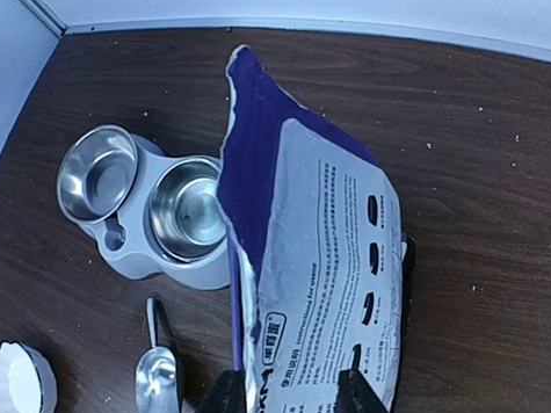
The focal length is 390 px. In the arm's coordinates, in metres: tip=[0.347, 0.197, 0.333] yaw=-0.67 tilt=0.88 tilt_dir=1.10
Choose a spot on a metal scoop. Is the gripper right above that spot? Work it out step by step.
Metal scoop: pixel (156, 384)
Going straight down, the gripper lands at: (366, 357)
Offset right in the image ≈ -0.221 m
Offset up in the image ≈ -0.032 m
Image right, in the arm's axes = (cos(yaw), sin(yaw)) = (cos(-0.67), sin(-0.67)) = (0.784, -0.621)
Image up, in the arm's axes = (-sin(yaw), cos(yaw)) = (0.621, 0.784)
Move = offset right × image right + offset up × image up = -0.221 × (0.784, -0.621) + (-0.032) × (0.621, 0.784) = (-0.193, 0.112) m
New position = tip + move = (0.347, 0.197) + (-0.193, 0.112) = (0.154, 0.309) m
Distance to move = √((-0.193)² + 0.112²) = 0.223 m
Lined up (within 0.02 m)? 0.223 ≥ 0.02, so no
